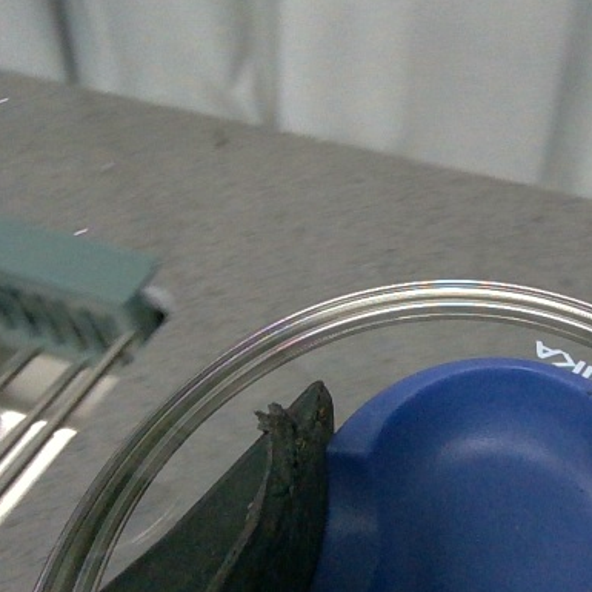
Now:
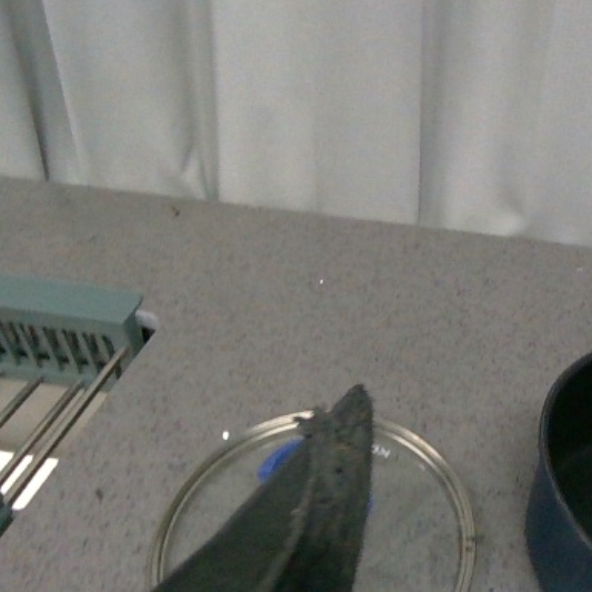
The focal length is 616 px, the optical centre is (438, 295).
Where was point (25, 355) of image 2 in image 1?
[19, 318]
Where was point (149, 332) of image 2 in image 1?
[162, 317]
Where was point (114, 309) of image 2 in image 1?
[116, 283]
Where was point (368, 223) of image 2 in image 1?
[472, 179]
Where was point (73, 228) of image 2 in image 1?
[89, 153]
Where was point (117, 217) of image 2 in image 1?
[147, 142]
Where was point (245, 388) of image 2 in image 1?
hidden
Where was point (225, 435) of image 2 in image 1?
hidden
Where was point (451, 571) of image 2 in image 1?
out of view
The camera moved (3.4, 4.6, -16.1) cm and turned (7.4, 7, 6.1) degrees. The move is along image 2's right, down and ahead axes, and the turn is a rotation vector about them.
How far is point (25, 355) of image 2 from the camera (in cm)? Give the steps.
Match in image 1: (19, 318)
Lens distortion: small
With the camera's turn undone = (19, 318) rotated by (-7.4, -7, -6.1) degrees = (-101, 459)
Shift in x = -101 − 25 = -126 px
Pixels from centre = -101 − 438 = -539 px
Depth = (focal length × move right − pixels from centre × move ahead) ÷ shift = (616 × 3.4 − (-539) × (-16.1)) ÷ (-126) = (2094.4 − 8677.9) ÷ (-126) = -6583.5 ÷ (-126) = 52.2 cm
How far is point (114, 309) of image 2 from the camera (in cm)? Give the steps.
Match in image 1: (116, 283)
Lens distortion: small
With the camera's turn undone = (116, 283) rotated by (-7.4, -7, -6.1) degrees = (14, 407)
Shift in x = 14 − 114 = -100 px
Pixels from centre = 14 − 438 = -424 px
Depth = (focal length × move right − pixels from centre × move ahead) ÷ shift = (616 × 3.4 − (-424) × (-16.1)) ÷ (-100) = (2094.4 − 6826.4) ÷ (-100) = -4732 ÷ (-100) = 47.3 cm
